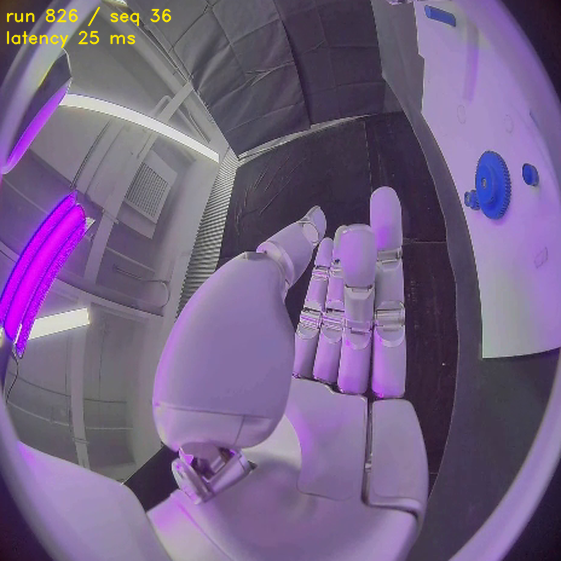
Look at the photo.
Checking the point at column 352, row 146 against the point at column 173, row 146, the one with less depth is the point at column 352, row 146.
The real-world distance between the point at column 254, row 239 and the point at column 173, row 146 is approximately 2.01 meters.
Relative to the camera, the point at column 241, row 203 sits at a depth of 1.21 meters.
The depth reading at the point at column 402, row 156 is 0.73 meters.
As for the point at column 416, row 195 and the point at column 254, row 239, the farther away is the point at column 254, row 239.
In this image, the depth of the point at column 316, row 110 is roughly 0.98 meters.
